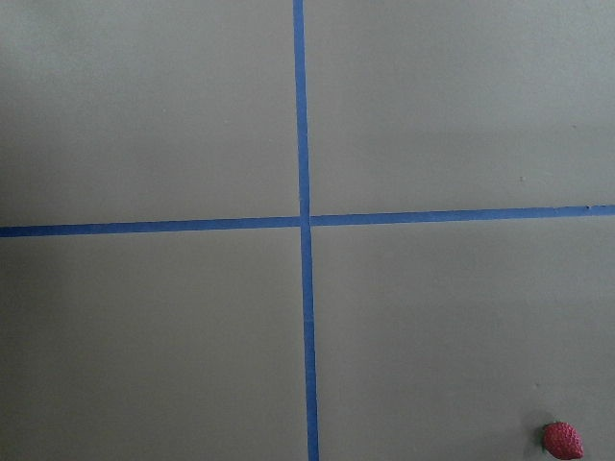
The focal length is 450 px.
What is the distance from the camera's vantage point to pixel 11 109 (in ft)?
1.439

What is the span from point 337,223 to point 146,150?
19.8 cm

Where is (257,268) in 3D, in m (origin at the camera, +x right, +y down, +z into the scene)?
(-0.048, 0.034, 0.422)

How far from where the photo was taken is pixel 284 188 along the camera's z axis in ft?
1.400

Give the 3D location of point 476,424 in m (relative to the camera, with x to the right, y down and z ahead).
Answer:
(0.154, 0.176, 0.408)

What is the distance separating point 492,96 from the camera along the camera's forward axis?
1.409 feet

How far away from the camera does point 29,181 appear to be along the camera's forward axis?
43.3cm

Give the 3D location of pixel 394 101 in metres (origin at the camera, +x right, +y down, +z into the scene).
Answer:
(0.083, -0.127, 0.431)

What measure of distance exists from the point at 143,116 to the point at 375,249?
0.258 meters

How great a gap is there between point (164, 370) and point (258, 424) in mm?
100

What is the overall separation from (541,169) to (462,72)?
0.392 ft

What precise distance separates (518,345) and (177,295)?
1.053 feet

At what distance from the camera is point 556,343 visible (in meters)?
0.412

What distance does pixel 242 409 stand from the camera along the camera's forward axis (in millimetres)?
413

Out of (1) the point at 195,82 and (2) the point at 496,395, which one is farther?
(1) the point at 195,82

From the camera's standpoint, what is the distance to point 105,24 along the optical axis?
443mm

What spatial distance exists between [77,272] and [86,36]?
233 millimetres

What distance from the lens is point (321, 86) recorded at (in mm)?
433

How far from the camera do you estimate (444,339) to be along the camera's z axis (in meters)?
0.414
